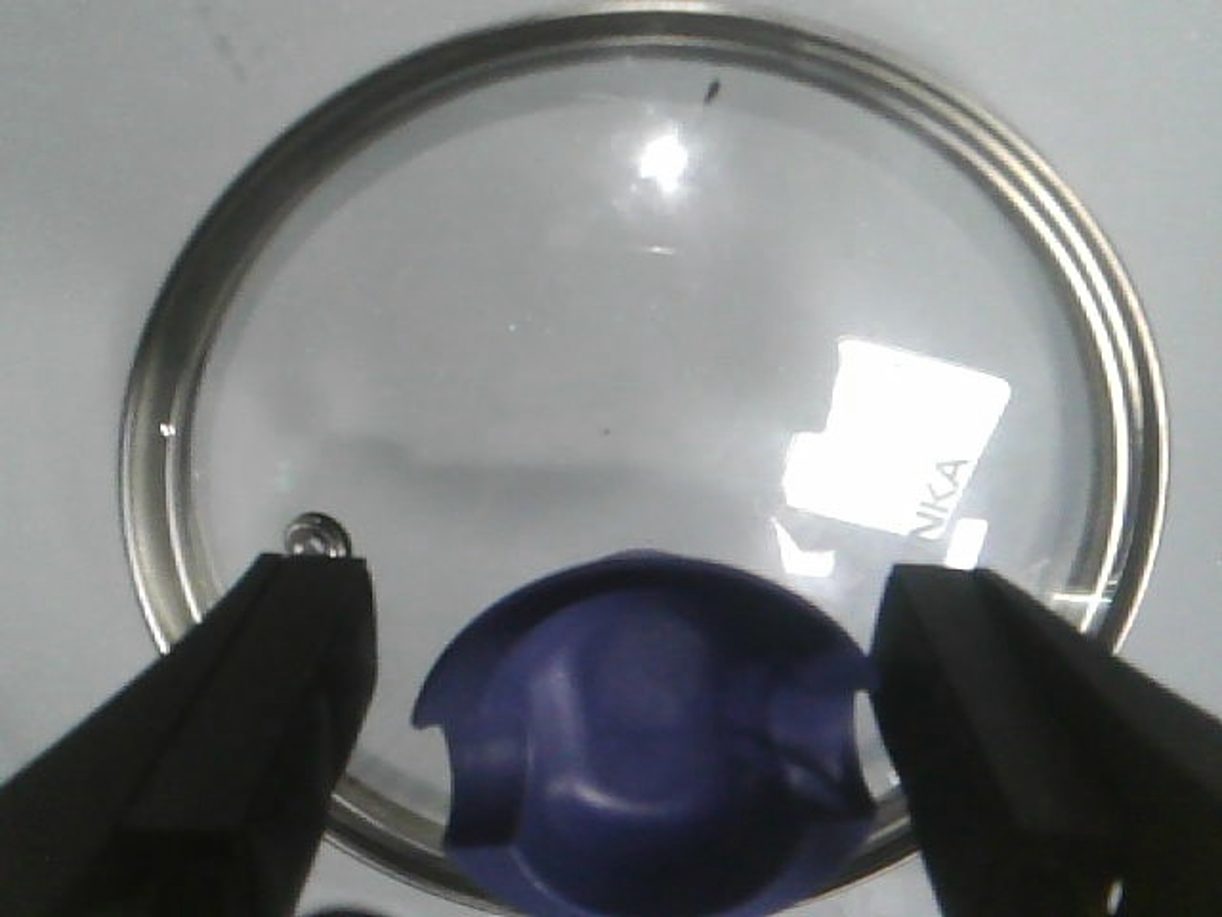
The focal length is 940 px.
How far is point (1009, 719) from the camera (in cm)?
8.5
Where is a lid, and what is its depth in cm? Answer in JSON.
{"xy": [804, 358], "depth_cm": 15.4}
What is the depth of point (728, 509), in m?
0.165
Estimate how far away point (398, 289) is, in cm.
14.8
